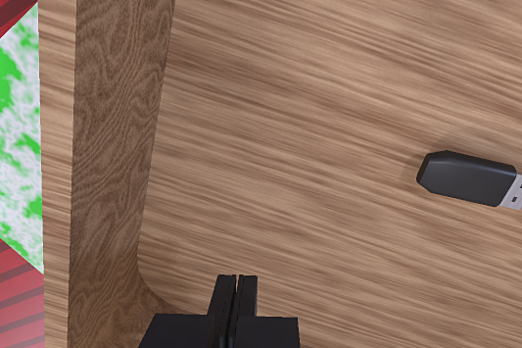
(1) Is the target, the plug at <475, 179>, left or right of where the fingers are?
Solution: Confirmed: right.
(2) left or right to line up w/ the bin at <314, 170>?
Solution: From what I can see, right.
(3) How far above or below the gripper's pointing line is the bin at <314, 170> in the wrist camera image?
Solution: Offset is 3.7 cm up.
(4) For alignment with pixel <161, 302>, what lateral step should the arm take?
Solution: About 4.6 cm to the left, I think.
